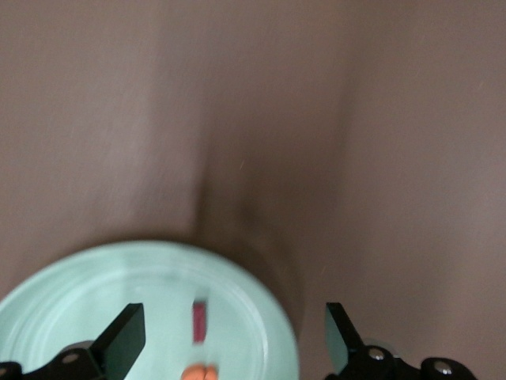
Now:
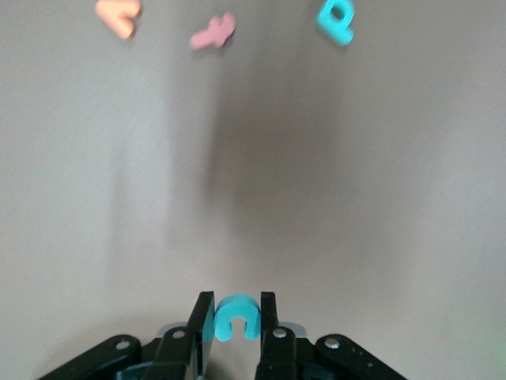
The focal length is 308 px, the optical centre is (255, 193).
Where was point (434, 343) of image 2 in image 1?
out of view
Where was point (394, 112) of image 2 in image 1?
out of view
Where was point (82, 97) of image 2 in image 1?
out of view
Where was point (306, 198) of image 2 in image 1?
[382, 39]
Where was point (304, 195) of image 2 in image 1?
[380, 35]
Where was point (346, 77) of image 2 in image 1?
out of view
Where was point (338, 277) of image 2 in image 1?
[419, 158]
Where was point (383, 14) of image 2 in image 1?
out of view
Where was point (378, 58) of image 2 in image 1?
out of view
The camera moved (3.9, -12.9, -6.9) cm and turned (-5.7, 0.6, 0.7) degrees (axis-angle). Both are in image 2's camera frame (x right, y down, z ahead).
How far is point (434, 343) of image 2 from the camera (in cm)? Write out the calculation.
Same point in image 1: out of view, so can't triangulate
Depth ≈ 33.4 cm
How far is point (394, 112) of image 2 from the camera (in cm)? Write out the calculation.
Same point in image 1: out of view, so can't triangulate
Depth ≈ 26.0 cm
